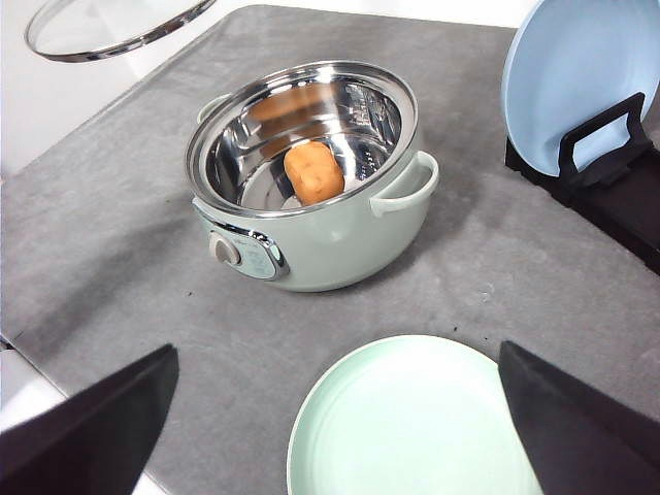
- The green plate near 413,423 and the spot at pixel 638,444: which one is nearer to the camera?
1. the green plate near 413,423
2. the spot at pixel 638,444
- 2
- depth from camera for the potato near 315,171
1. 2.121 m
2. 1.008 m
3. 0.228 m
4. 0.479 m
- 4
- how about the spot at pixel 499,77, is it farther than 0.45 m from the camera
1. Yes
2. No
- 1
- Depth reading at the spot at pixel 597,172?
1. 0.277 m
2. 0.154 m
3. 0.496 m
- 3
- What's the depth of the spot at pixel 309,194 in this frame?
1. 0.173 m
2. 0.343 m
3. 0.244 m
4. 0.482 m
- 4
- Looking at this photo, what's the depth of the spot at pixel 128,311?
1. 0.541 m
2. 0.268 m
- 1
